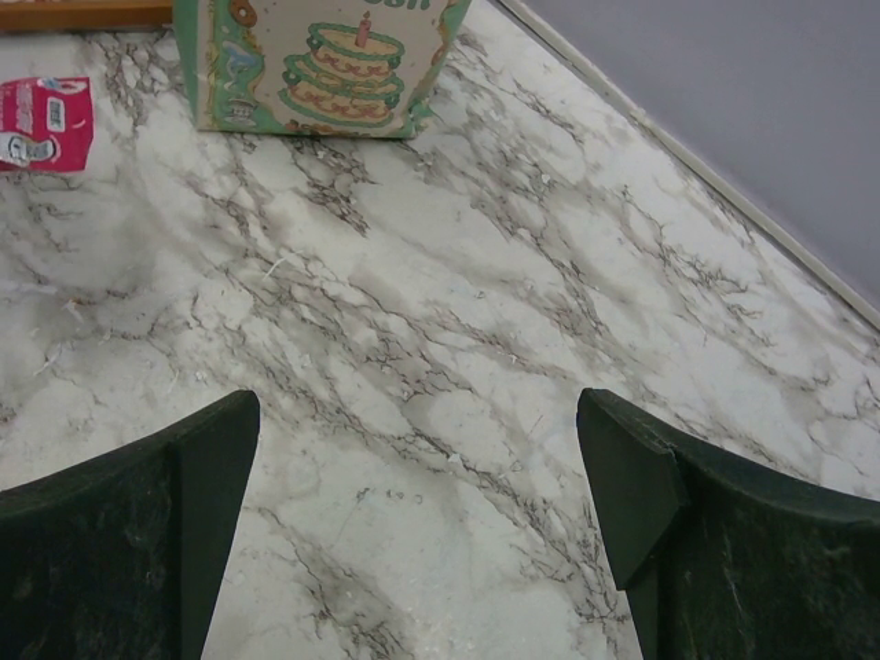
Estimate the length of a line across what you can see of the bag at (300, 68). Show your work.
Actual size ~ 19.8 cm
Edges: (183, 68), (439, 68)
Apparent size = 439 - 183 = 256 px
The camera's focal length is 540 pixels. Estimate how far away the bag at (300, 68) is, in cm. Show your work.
Distance from the camera = focal length * actual size / apparent size = 540 * 19.8 / 256 = 41.8 cm
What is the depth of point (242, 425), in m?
0.14
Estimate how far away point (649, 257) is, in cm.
48.8
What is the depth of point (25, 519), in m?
0.07
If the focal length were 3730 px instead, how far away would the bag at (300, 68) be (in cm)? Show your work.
Distance from the camera = focal length * actual size / apparent size = 3730 * 19.8 / 256 = 288.5 cm
